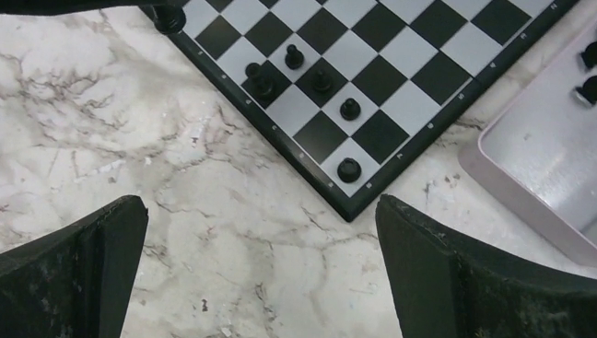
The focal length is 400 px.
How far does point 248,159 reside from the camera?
1.092 ft

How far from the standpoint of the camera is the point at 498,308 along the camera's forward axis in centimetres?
7.1

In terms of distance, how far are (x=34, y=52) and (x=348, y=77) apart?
1.043 feet

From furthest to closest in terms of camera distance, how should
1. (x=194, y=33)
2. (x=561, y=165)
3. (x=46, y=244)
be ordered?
(x=194, y=33) > (x=561, y=165) > (x=46, y=244)

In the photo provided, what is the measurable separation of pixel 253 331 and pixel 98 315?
21.9 centimetres

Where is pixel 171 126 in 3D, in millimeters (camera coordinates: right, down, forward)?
(-113, -38, 347)

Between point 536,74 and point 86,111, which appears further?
point 86,111

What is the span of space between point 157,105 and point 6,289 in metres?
0.303

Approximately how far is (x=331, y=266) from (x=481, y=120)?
16.0 cm

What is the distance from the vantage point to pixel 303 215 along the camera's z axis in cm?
31.9

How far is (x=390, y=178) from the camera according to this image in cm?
29.9

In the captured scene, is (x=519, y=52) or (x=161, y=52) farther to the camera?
(x=161, y=52)

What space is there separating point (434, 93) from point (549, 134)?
0.088 metres

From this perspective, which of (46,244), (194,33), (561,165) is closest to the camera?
(46,244)

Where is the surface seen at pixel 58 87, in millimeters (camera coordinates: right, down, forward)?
(-234, -80, 371)

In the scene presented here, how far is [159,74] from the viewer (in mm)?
358

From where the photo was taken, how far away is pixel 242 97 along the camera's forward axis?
324 millimetres

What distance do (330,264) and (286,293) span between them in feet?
0.131

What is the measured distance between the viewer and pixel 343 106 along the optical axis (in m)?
0.308

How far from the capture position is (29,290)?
77 millimetres

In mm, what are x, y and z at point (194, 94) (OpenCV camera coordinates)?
(-93, -67, 349)

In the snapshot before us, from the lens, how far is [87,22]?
0.379 meters

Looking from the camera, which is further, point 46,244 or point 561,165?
point 561,165
